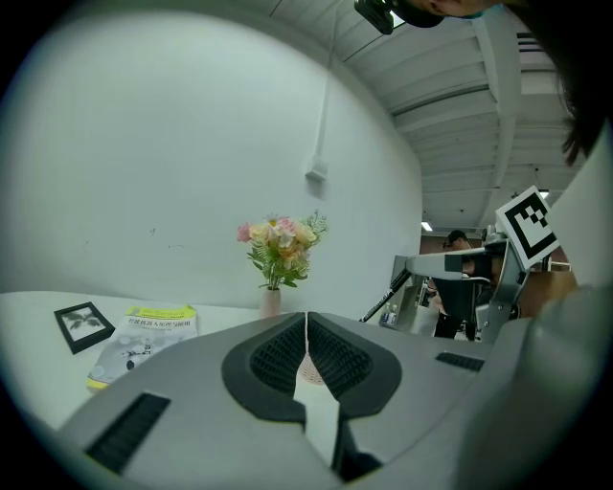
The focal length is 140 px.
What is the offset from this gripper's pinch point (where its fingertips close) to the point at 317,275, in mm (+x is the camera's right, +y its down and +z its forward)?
(46, 94, 569)

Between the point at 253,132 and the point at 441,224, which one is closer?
the point at 253,132

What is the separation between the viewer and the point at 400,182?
1.247m

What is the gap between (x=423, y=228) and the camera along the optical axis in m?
3.943

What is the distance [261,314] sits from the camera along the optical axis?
0.354m

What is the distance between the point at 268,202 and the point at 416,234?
76.92 inches

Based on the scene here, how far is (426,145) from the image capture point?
1.512 meters

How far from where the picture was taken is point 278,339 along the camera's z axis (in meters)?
0.075

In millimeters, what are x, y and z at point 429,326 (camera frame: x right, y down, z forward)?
(1281, 861, 1112)

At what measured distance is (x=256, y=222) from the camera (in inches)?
19.66

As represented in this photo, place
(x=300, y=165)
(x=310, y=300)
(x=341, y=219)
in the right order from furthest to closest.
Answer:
1. (x=341, y=219)
2. (x=310, y=300)
3. (x=300, y=165)

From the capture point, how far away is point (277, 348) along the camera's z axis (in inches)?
2.88

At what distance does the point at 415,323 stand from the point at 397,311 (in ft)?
1.283

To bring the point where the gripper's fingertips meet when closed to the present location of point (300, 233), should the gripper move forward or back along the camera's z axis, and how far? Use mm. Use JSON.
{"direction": "forward", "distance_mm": 167}

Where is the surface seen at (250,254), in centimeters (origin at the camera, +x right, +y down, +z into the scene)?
(-11.9, 2.1, 29.8)

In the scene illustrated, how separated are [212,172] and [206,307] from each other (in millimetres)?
447

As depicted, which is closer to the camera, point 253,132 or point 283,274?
point 283,274

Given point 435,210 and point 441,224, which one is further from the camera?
point 441,224

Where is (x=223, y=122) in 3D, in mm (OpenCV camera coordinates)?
(-295, -435, 385)

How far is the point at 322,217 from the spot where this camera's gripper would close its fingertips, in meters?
0.271

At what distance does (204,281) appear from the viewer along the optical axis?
0.413 meters

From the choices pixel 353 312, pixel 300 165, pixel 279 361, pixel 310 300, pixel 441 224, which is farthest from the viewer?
pixel 441 224

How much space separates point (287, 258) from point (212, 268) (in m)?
0.320

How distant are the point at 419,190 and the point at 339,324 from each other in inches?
95.77

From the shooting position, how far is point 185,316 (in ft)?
0.977

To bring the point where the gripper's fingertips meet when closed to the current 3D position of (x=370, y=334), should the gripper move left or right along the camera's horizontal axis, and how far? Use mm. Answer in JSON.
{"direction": "right", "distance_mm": 29}

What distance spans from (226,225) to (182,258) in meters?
0.179
